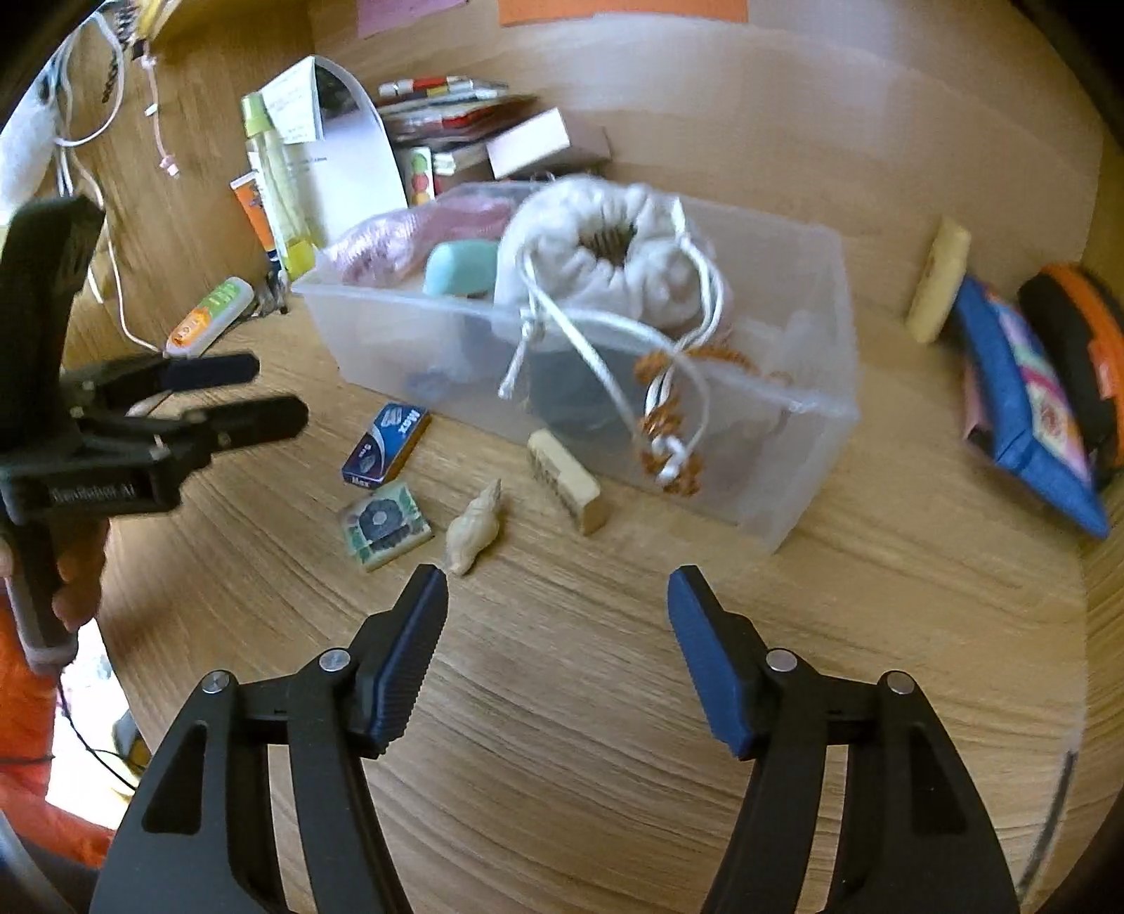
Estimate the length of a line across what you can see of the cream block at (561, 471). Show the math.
Actual size: about 4.6 cm
Edges: (531, 433), (603, 525)
Size in pixels = sqrt((603 - 531)^2 + (525 - 433)^2) = 117 px
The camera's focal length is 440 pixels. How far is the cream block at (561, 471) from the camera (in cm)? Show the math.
Distance = focal length * actual size / size in pixels = 440 * 4.6 / 117 = 17.3 cm
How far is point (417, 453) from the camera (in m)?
0.20
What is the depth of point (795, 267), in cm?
20.3
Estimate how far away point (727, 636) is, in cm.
8.0
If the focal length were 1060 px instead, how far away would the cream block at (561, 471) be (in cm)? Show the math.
Distance = focal length * actual size / size in pixels = 1060 * 4.6 / 117 = 41.7 cm
